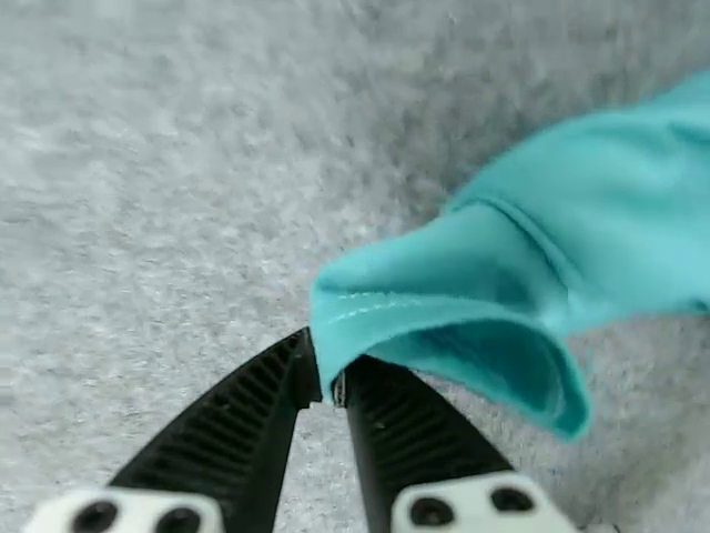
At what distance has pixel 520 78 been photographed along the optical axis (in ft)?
0.49

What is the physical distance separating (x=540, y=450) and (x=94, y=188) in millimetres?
218

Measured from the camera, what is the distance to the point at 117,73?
0.14 m

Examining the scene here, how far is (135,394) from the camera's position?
7.90 inches

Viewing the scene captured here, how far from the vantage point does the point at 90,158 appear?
5.99 inches

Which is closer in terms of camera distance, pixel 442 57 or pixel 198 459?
pixel 198 459

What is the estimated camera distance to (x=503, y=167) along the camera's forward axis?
155 mm

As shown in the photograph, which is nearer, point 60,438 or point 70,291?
point 70,291

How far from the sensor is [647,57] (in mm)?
148

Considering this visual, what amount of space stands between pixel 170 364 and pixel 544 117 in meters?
0.16

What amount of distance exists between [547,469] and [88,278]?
0.22 meters

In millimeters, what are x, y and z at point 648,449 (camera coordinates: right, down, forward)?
(147, 90, 243)

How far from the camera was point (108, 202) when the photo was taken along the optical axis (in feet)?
0.52

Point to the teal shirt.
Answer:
(533, 279)

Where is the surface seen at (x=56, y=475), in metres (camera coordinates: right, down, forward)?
(-0.124, 0.093, 0.219)

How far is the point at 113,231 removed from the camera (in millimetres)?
165

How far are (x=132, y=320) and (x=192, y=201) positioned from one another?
0.176ft
